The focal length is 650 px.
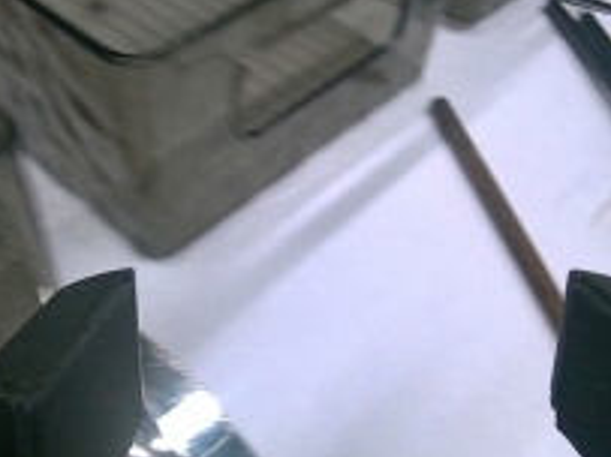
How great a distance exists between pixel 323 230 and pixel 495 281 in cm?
5.9

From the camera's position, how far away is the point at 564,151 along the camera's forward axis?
262 mm

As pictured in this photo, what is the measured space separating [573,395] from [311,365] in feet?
0.343

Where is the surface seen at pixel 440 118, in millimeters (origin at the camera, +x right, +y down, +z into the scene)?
(54, -44, 265)

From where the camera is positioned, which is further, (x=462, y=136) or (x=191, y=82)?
(x=462, y=136)

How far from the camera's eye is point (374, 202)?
0.234 metres

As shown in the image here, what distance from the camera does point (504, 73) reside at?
0.958 ft

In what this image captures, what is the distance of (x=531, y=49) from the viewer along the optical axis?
30.5 centimetres

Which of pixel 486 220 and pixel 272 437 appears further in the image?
pixel 486 220

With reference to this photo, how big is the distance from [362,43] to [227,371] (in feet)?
0.395

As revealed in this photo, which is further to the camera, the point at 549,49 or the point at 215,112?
the point at 549,49

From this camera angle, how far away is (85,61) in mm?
159

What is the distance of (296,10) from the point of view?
18.6 centimetres

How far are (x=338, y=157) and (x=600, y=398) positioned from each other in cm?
17.0

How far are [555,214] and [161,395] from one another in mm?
153

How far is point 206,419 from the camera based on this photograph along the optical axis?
0.173 m

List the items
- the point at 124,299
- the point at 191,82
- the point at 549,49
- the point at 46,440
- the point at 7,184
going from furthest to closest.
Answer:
the point at 549,49 → the point at 7,184 → the point at 191,82 → the point at 124,299 → the point at 46,440

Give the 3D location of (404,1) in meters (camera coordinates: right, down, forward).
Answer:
(0.035, -0.080, 0.235)

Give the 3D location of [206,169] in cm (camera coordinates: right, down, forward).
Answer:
(-3.0, -1.7, 19.7)

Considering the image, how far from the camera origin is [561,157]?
0.259 meters

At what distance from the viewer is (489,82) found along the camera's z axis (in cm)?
28.7

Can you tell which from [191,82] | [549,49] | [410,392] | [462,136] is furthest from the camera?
[549,49]

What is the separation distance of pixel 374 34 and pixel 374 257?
0.078m
